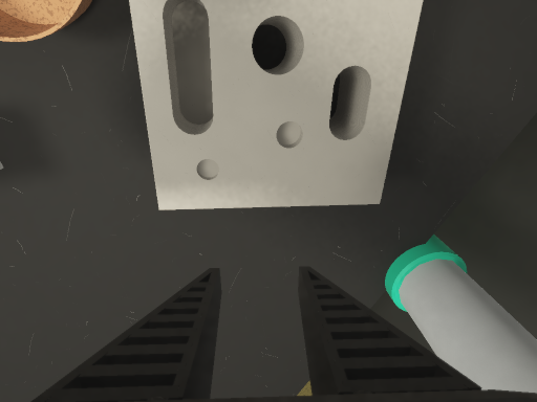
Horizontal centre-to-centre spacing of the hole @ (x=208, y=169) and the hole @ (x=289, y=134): 0.061 m
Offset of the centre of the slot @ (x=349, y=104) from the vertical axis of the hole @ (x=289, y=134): 0.045 m
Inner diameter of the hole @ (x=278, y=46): 0.032 m
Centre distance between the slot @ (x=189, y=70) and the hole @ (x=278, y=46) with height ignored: 0.055 m
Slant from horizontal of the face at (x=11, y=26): 75 degrees
